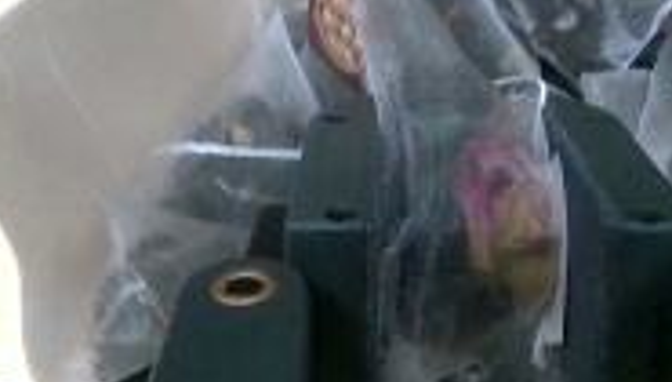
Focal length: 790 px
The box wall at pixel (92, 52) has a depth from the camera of 12 centimetres.
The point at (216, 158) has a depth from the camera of 12 centimetres.
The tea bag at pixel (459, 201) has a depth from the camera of 9 centimetres.
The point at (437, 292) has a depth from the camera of 9 centimetres.
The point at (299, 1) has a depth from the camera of 15 centimetres.
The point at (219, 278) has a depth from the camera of 7 centimetres.
